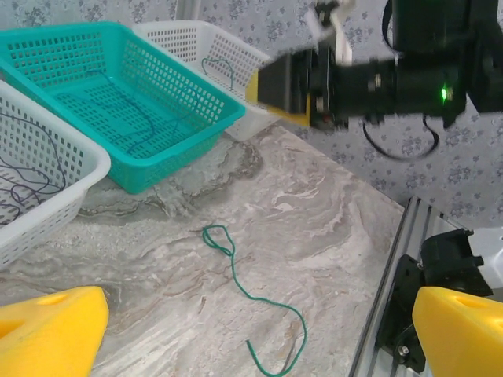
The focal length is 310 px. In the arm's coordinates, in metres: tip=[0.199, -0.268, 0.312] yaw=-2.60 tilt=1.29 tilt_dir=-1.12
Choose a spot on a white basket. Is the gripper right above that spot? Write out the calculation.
White basket: pixel (30, 147)
Spot straight below the gripper: below the image
Error right in the image ≈ -0.245 m
Error up in the image ≈ 0.287 m
Image right, in the arm's axes = (cos(yaw), sin(yaw)) = (cos(-2.60), sin(-2.60)) = (-0.857, -0.516)
Image up, in the arm's axes = (-sin(yaw), cos(yaw)) = (0.516, -0.857)
Move = error right × image right + error up × image up = -0.245 × (-0.857, -0.516) + 0.287 × (0.516, -0.857) = (0.358, -0.120) m
Goal = tip + move = (0.199, -0.268) + (0.358, -0.120) = (0.557, -0.388) m
Distance to move = √(0.358² + (-0.120)²) = 0.378 m
Lined up (within 0.02 m)? 0.378 ≥ 0.02, so no
